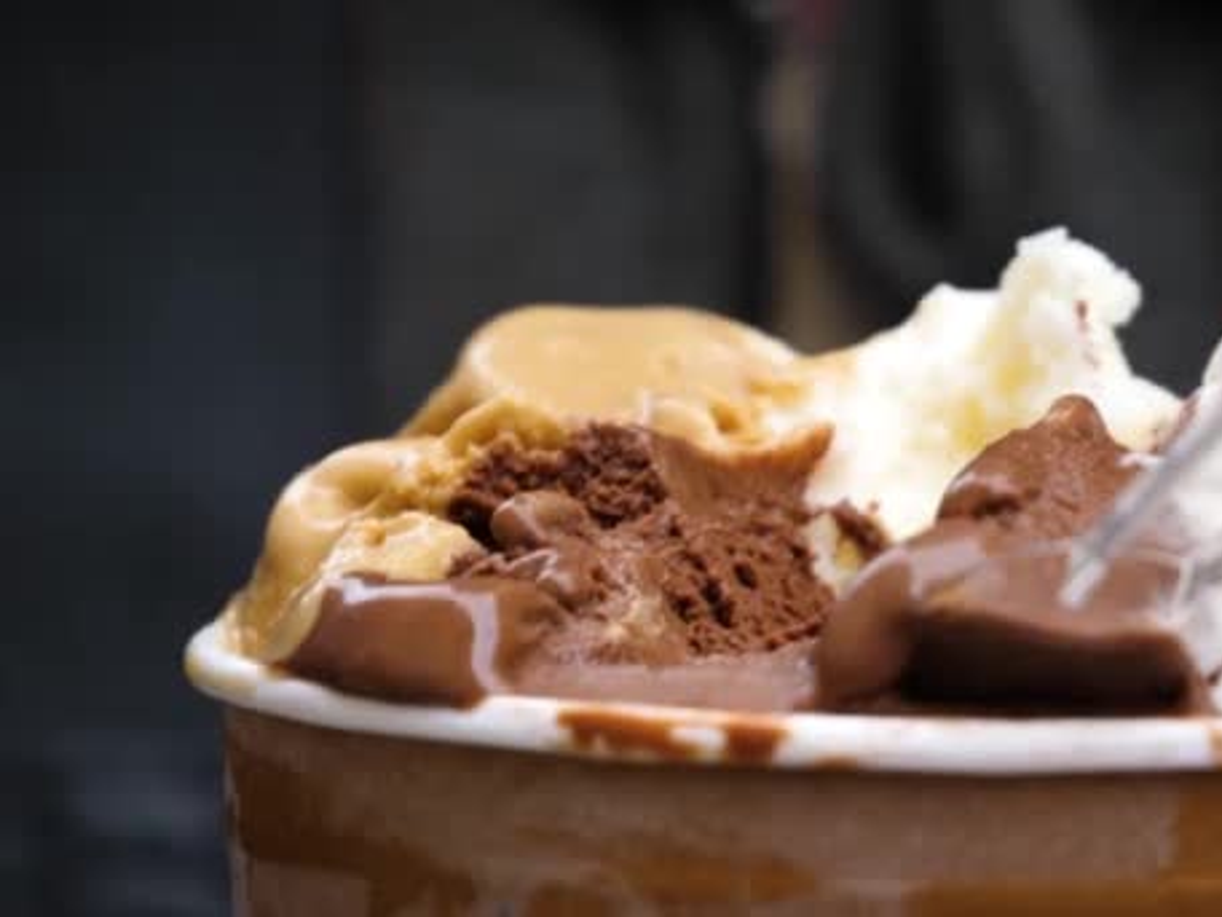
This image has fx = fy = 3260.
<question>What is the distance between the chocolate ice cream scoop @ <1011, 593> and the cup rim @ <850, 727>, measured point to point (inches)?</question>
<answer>0.5</answer>
